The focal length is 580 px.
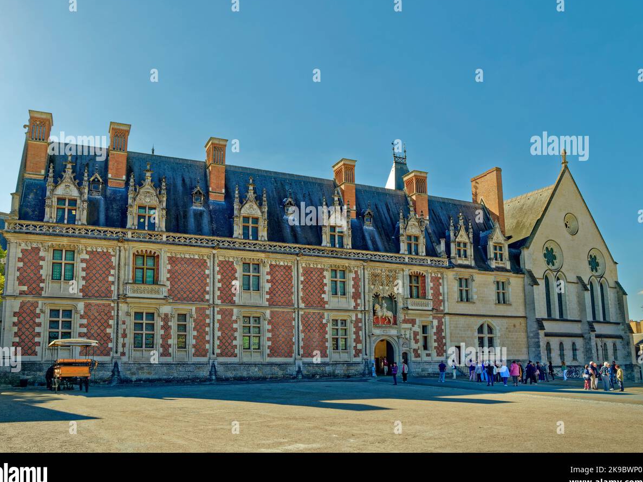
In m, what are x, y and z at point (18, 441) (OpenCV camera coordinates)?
(-5.76, 3.81, 11.09)

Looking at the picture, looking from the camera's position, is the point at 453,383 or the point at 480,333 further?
the point at 480,333

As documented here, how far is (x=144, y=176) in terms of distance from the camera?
122ft

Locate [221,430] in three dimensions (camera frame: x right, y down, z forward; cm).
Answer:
(-220, 417, 1283)

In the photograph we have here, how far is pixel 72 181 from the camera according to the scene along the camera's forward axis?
33.6m

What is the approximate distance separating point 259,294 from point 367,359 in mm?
8674

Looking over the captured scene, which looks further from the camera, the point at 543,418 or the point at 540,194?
the point at 540,194

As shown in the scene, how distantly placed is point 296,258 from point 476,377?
1427 centimetres

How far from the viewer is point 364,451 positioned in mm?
10210

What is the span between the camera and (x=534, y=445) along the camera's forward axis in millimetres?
11154

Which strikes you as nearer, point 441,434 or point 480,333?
point 441,434

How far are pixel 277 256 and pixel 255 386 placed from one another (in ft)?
33.3

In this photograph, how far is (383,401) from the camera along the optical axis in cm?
2155

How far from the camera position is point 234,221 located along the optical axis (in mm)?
36965

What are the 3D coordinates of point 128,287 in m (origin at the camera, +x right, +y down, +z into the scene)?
(-10.86, 2.60, 32.76)

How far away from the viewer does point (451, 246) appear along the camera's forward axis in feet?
145

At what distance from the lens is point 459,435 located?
12584 mm

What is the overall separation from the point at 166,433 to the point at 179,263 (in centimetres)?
2322

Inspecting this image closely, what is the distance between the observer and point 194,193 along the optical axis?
37.3 m

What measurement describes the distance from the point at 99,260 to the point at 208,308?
6791 millimetres

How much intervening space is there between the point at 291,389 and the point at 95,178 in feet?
59.1
